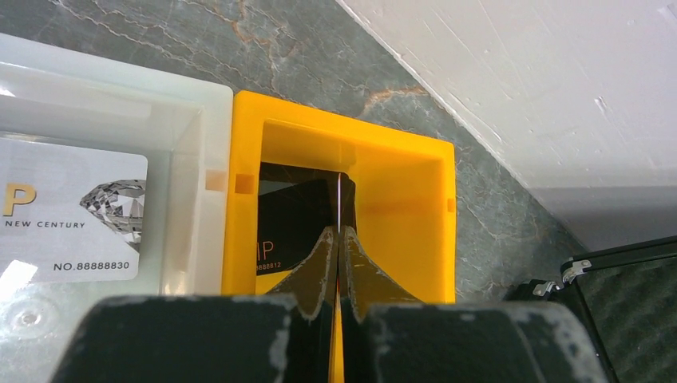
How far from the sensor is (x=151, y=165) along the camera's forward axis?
0.170 m

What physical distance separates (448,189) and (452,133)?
5.78 inches

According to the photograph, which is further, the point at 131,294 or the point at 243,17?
the point at 243,17

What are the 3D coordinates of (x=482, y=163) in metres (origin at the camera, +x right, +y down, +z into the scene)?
(0.133, -0.029, 0.333)

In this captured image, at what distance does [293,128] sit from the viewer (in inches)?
5.32

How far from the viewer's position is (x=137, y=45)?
0.178 meters

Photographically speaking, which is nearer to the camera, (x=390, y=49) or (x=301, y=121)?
(x=301, y=121)

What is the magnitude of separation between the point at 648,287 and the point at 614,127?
0.516 feet

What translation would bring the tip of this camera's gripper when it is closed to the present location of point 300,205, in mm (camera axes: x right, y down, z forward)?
(-25, -11, 62)

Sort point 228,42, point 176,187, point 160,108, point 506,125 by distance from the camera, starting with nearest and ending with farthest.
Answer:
point 160,108, point 176,187, point 228,42, point 506,125

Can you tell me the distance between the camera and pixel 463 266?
0.303m

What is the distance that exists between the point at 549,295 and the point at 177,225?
320mm

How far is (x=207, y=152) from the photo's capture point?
11.7 cm

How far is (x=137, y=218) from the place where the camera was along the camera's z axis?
148mm

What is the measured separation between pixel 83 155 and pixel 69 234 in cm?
3.2

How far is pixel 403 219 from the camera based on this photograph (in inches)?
7.94

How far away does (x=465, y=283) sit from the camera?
0.302 m

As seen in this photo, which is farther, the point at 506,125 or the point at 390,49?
the point at 506,125

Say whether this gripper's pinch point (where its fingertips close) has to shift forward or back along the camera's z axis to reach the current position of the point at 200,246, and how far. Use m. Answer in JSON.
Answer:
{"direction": "back", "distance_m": 0.035}

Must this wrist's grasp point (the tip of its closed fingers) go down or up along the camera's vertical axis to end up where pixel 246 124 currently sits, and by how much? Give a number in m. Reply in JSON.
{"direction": "up", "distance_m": 0.043}

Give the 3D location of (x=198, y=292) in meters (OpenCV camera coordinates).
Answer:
(-0.048, 0.032, 0.113)

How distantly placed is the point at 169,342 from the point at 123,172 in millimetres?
141

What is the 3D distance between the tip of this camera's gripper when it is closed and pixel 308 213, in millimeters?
68

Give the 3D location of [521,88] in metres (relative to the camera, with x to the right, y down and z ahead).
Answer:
(0.138, -0.082, 0.266)

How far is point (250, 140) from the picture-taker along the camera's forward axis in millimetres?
125

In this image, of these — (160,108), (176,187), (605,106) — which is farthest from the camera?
(605,106)

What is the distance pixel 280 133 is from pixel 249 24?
4.39 inches
